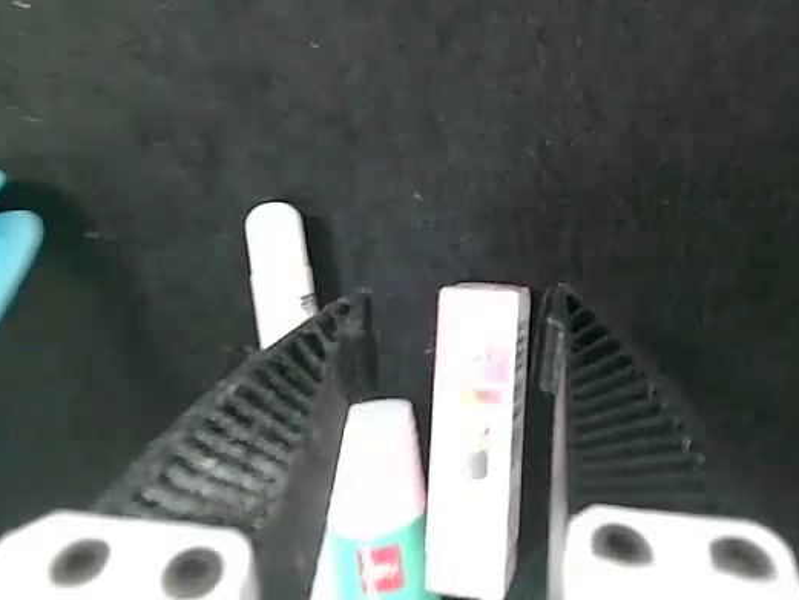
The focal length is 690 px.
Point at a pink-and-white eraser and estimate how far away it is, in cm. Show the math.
Location: (477, 430)
Opposite edges: (431, 439), (522, 443)
Size in pixels = sqrt((522 - 431)^2 + (443 - 439)^2) = 91 px
Actual size ≈ 1.8 cm
Depth = focal length * actual size / size in pixels = 690 * 1.8 / 91 = 13.6 cm
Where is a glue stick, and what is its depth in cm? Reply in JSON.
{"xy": [374, 514], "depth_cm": 14.5}
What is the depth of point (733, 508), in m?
0.084
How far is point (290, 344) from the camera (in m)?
0.115
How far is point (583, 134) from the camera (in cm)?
14.9
